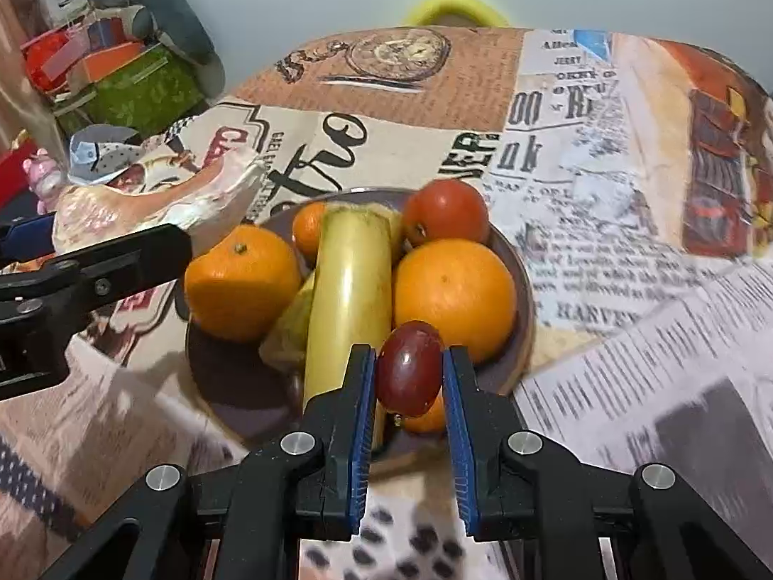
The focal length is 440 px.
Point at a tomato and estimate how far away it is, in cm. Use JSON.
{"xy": [445, 211], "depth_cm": 23.3}
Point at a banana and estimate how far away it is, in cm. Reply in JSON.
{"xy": [349, 295], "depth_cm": 18.5}
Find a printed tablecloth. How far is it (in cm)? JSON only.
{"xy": [735, 351], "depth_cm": 18.2}
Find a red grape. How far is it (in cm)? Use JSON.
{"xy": [410, 366], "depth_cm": 11.6}
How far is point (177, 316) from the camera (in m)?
0.260
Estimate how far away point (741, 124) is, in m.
0.340
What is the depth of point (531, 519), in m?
0.060
